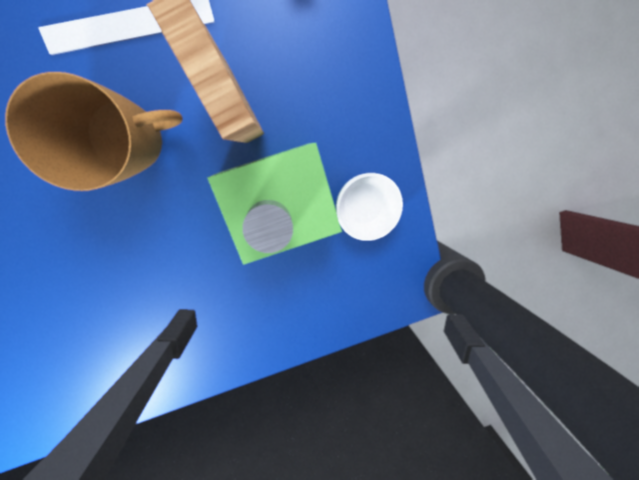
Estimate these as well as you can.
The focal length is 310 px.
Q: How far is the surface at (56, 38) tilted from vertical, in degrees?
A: ~90°
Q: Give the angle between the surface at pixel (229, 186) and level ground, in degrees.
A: ~0°
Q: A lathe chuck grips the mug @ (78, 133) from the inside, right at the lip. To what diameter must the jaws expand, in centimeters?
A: ~9.3cm
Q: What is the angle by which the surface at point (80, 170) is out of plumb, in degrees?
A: ~5°
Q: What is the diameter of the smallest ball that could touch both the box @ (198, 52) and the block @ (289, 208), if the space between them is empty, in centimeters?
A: ~2.3cm
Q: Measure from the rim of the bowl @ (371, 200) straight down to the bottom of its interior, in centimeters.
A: ~2.7cm
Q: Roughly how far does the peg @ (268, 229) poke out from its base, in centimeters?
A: ~2.9cm
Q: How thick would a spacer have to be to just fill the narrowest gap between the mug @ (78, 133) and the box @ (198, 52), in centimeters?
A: ~4.2cm
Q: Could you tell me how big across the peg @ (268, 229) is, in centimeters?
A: ~5.1cm
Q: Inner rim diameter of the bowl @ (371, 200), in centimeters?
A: ~8.0cm
